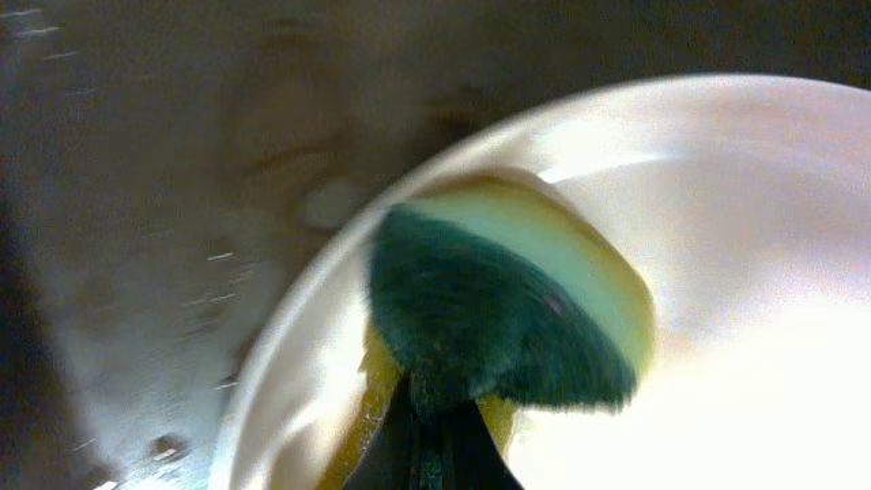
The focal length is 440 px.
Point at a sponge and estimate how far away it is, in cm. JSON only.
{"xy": [512, 306], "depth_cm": 8.7}
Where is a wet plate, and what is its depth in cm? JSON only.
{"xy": [709, 165], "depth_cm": 9.2}
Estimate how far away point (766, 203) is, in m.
0.095
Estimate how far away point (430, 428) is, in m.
0.074
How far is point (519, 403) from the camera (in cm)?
10.0
